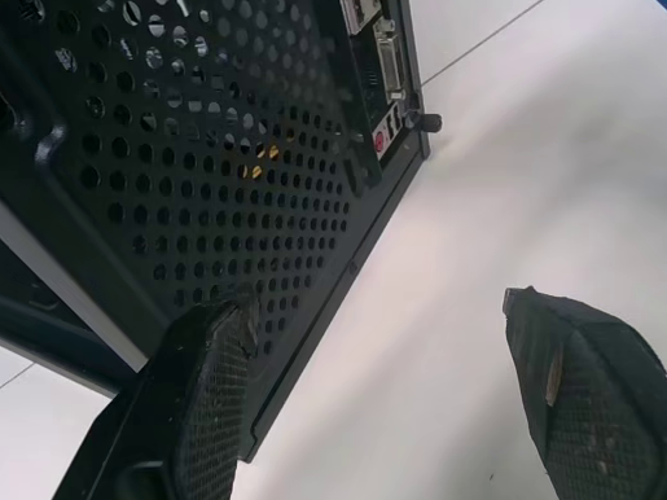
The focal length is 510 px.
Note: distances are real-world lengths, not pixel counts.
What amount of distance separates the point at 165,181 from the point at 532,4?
34.4 centimetres

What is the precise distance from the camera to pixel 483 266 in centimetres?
22.0

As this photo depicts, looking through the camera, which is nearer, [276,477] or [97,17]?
[97,17]

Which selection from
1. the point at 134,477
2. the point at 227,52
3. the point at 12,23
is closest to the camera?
the point at 134,477

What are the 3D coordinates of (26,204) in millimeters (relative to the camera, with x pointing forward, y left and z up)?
(99, 59, 9)

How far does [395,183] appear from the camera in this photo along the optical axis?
25.4 cm

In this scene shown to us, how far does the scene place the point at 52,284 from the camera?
11.3 centimetres

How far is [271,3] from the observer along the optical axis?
149 millimetres

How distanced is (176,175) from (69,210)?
0.098 feet

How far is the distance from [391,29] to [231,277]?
13.3cm

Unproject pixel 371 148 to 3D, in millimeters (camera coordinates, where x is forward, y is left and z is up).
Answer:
(217, -16, 43)

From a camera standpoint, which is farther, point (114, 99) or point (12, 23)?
point (114, 99)

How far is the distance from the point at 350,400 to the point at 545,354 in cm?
11.7

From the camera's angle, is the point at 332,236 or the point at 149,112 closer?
the point at 149,112

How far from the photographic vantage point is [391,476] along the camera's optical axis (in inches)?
6.55

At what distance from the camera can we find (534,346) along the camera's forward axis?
0.295 ft

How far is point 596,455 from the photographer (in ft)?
0.22

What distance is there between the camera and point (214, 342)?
82 millimetres

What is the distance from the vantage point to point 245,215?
0.15 metres

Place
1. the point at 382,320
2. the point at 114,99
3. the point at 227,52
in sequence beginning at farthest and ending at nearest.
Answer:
1. the point at 382,320
2. the point at 227,52
3. the point at 114,99

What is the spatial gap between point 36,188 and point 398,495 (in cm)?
13.5

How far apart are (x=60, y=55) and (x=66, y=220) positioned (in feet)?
0.11

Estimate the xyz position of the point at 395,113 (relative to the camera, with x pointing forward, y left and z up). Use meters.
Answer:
(0.239, -0.029, 0.064)
